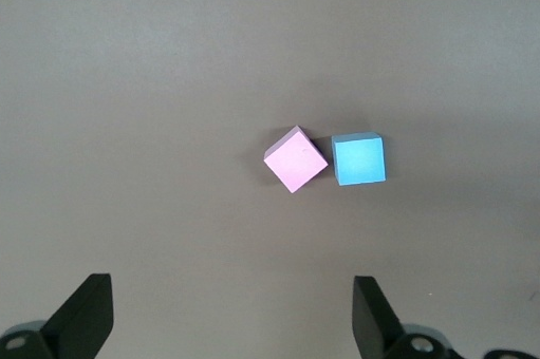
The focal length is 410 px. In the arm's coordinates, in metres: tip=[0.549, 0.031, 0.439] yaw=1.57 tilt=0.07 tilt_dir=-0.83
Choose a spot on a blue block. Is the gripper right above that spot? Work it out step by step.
Blue block: at (358, 151)
Spot straight below the gripper: (266, 146)
Error right in the picture ≈ 0.123 m
Error up in the picture ≈ 0.000 m
Picture right, in the arm's axes = (cos(yaw), sin(yaw)) = (cos(1.57), sin(1.57)) = (0.001, 1.000)
Picture up, in the arm's axes = (-sin(yaw), cos(yaw)) = (-1.000, 0.001)
Move = error right × picture right + error up × picture up = 0.123 × (0.001, 1.000) + 0.000 × (-1.000, 0.001) = (0.000, 0.123) m
Target = tip + move = (0.549, 0.031) + (0.000, 0.123) = (0.549, 0.154) m
Length of the move = √(0.000² + 0.123²) = 0.123 m
Lined up (within 0.02 m)? 0.123 ≥ 0.02, so no
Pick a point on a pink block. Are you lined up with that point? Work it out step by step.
Pink block: at (293, 158)
Spot straight below the gripper: (266, 146)
Error right in the picture ≈ 0.037 m
Error up in the picture ≈ -0.009 m
Picture right, in the arm's axes = (cos(yaw), sin(yaw)) = (cos(1.57), sin(1.57)) = (0.001, 1.000)
Picture up, in the arm's axes = (-sin(yaw), cos(yaw)) = (-1.000, 0.001)
Move = error right × picture right + error up × picture up = 0.037 × (0.001, 1.000) + (-0.009) × (-1.000, 0.001) = (0.009, 0.037) m
Target = tip + move = (0.549, 0.031) + (0.009, 0.037) = (0.558, 0.068) m
Length of the move = √(0.009² + 0.037²) = 0.038 m
Lined up (within 0.02 m)? 0.038 ≥ 0.02, so no
